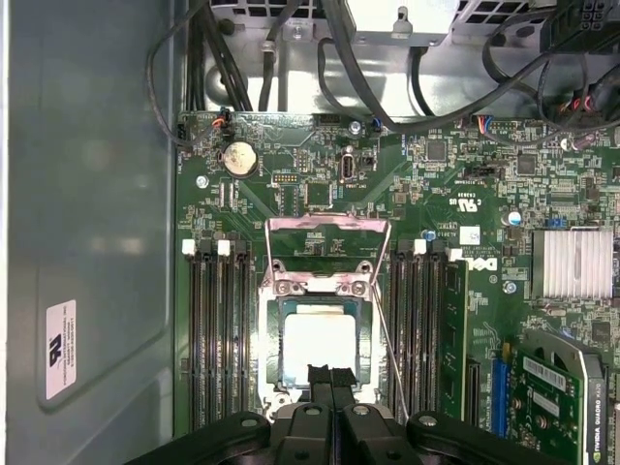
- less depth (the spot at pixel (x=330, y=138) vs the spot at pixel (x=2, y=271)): The spot at pixel (x=2, y=271)
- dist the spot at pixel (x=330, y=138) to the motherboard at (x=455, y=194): 0.09 m
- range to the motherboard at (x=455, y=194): 0.25 m
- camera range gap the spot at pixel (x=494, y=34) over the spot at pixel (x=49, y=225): 0.12 m
